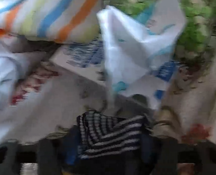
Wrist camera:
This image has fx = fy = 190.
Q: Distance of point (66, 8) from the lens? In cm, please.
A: 18.4 centimeters
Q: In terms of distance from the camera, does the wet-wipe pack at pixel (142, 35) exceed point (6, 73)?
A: No
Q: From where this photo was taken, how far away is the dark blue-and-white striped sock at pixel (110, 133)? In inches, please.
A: 4.5 inches
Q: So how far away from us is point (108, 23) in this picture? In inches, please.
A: 3.6 inches
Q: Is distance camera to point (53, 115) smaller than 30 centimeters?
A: Yes
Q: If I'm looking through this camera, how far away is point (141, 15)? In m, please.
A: 0.135 meters
